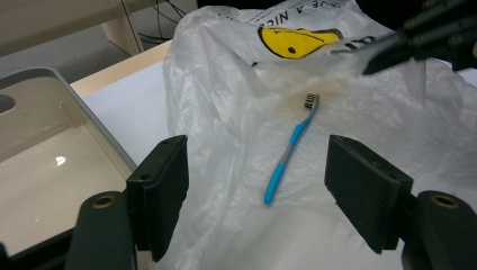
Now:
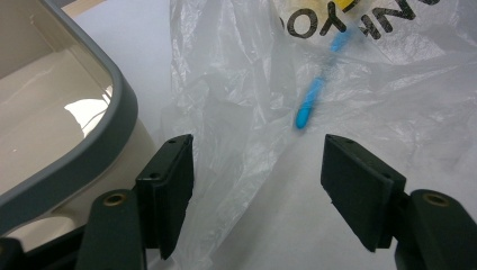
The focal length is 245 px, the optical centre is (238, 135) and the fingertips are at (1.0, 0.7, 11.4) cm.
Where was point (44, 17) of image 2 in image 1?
[69, 102]
